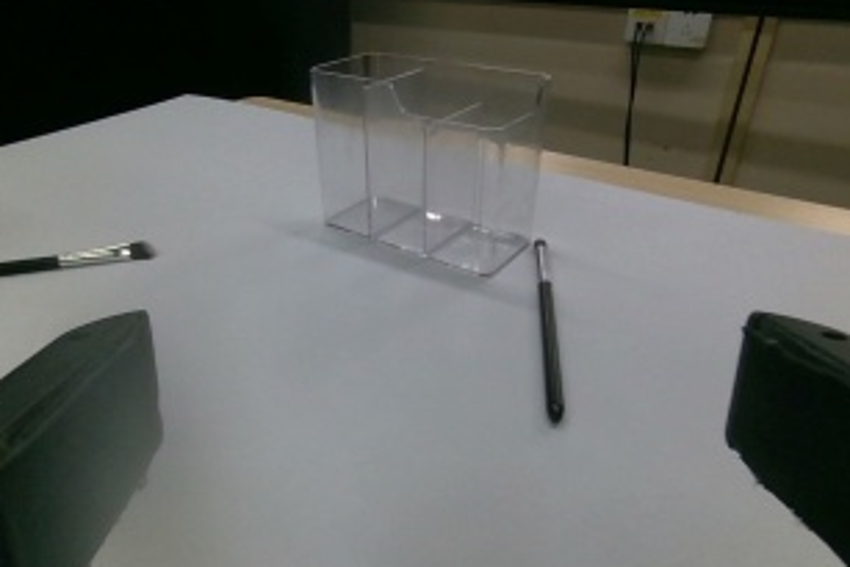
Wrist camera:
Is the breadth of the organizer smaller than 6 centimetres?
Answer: No.
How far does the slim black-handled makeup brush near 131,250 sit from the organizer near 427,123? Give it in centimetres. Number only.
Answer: 19.7
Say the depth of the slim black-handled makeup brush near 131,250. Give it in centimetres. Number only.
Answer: 36.8
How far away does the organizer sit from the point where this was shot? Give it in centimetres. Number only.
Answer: 31.1
